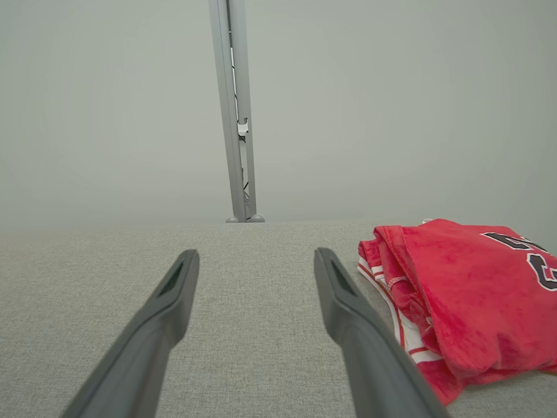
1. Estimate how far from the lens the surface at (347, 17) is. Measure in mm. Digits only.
661
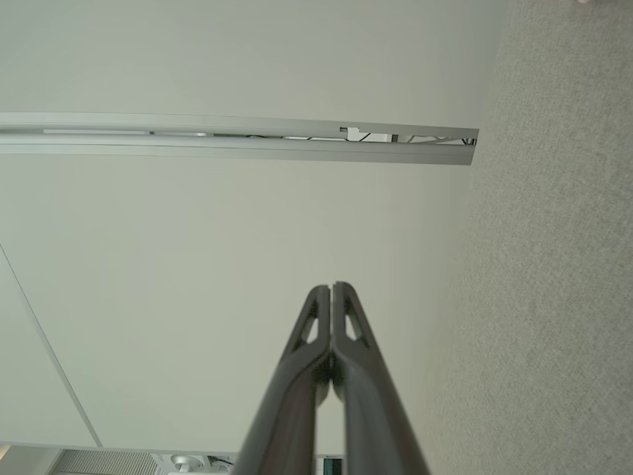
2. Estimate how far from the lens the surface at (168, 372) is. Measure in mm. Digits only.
990
